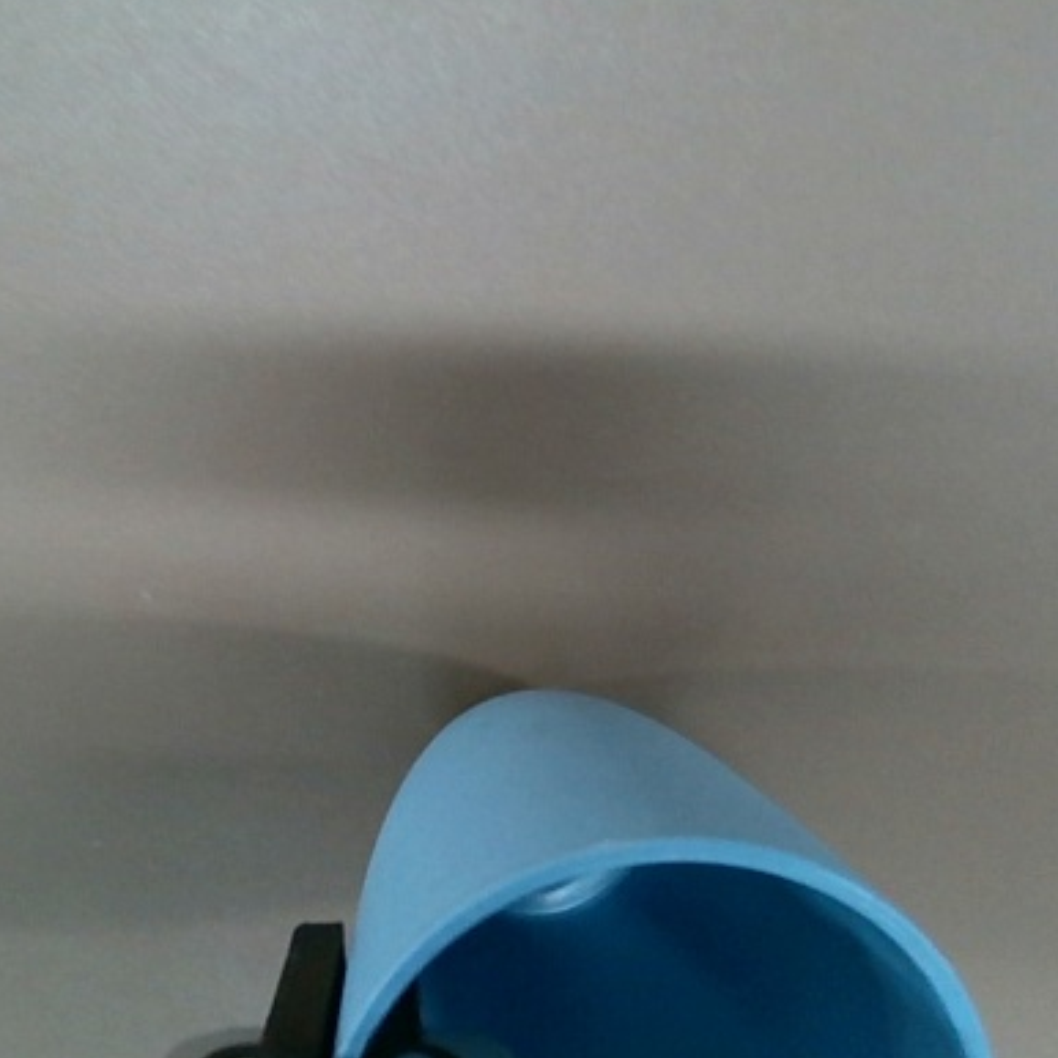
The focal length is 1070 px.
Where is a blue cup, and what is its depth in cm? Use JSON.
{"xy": [670, 930], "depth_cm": 20.4}
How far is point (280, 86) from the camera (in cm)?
18.5
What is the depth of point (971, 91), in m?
0.19
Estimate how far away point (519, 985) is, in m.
0.21
